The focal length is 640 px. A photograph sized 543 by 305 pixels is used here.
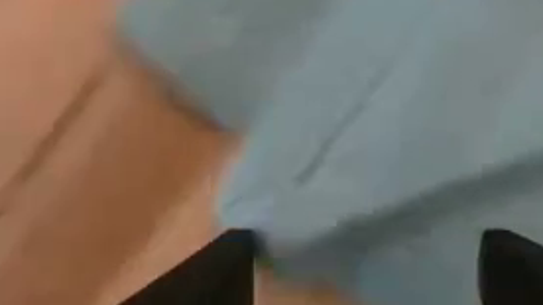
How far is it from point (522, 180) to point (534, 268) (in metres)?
0.05

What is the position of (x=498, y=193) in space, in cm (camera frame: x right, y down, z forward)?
(4.7, 0.9, 12.9)

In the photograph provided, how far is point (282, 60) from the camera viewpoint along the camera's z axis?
12.3cm

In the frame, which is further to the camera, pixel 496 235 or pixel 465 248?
pixel 465 248

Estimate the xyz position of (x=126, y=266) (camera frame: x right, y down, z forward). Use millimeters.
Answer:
(-27, 21, 122)

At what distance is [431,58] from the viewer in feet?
0.41

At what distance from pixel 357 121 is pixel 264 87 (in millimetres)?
19

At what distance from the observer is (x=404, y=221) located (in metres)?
0.13

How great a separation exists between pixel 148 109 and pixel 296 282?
0.144ft

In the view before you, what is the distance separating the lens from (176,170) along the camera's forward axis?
122 mm

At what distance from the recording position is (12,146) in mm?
117

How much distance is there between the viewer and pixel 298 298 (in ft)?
0.41

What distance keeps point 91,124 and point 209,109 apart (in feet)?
0.07

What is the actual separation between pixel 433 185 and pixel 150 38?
6.2 cm

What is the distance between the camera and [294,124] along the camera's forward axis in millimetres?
123

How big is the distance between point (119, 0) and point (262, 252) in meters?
0.05

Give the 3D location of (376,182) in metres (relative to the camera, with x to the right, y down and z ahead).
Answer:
(0.021, 0.006, 0.124)

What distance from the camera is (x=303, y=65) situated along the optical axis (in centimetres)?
12.3

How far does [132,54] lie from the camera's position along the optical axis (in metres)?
0.12
